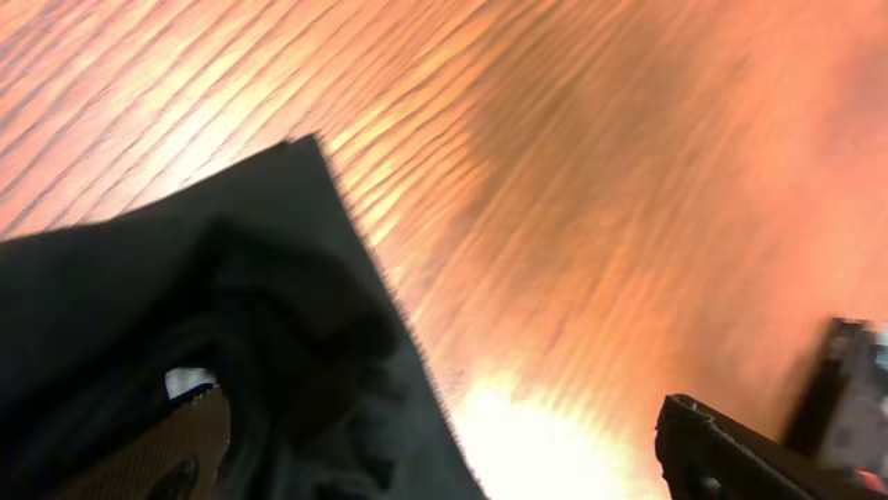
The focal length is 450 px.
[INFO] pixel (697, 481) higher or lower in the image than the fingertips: lower
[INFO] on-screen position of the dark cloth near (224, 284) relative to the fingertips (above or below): above
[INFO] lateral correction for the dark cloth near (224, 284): left
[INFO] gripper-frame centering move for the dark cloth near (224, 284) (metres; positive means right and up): (-0.099, -0.029)
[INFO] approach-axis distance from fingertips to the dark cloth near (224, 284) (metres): 0.102
